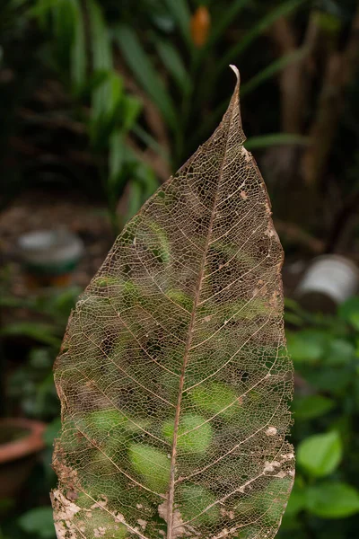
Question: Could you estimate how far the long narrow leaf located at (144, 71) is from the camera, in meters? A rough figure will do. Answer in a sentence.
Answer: The distance between the lens and the long narrow leaf located at (144, 71) is 2.20 meters.

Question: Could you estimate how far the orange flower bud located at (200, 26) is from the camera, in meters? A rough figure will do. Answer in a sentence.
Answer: The distance between the lens and the orange flower bud located at (200, 26) is 2.16 meters.

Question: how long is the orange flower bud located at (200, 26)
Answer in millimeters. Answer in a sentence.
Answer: At its longest, the orange flower bud located at (200, 26) measures roughly 94 millimeters.

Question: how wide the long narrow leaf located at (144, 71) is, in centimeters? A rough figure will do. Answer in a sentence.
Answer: The physical width of the long narrow leaf located at (144, 71) comes out to 5 centimeters.

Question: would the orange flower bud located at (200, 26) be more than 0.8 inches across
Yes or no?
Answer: yes

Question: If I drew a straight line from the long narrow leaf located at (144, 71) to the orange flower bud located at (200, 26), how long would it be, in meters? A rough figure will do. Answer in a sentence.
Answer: The distance separating the long narrow leaf located at (144, 71) and the orange flower bud located at (200, 26) is roughly 0.16 meters.

